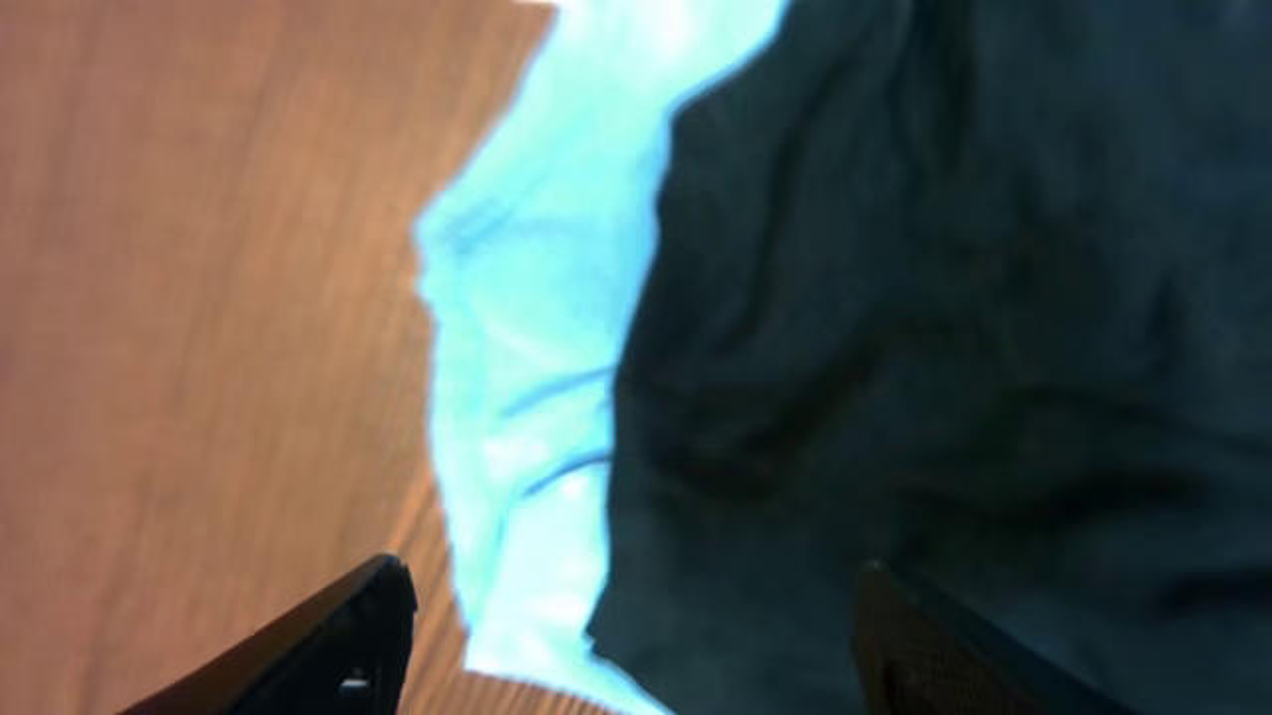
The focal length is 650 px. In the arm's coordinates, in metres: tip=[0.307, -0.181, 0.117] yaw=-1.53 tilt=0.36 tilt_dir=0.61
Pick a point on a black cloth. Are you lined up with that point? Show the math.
Black cloth: at (943, 388)
Where the gripper would land: (706, 416)
Offset right in the image ≈ 0.072 m
Offset up in the image ≈ 0.012 m
Image right, in the arm's axes = (cos(yaw), sin(yaw)) = (cos(-1.53), sin(-1.53)) = (0.041, -0.999)
Image up, in the arm's axes = (-sin(yaw), cos(yaw)) = (0.999, 0.041)
Move = offset right × image right + offset up × image up = 0.072 × (0.041, -0.999) + 0.012 × (0.999, 0.041) = (0.015, -0.071) m
New position = tip + move = (0.307, -0.181) + (0.015, -0.071) = (0.322, -0.252) m
Length of the move = √(0.015² + (-0.071)²) = 0.073 m
Lined up (within 0.02 m)? 0.073 ≥ 0.02, so no
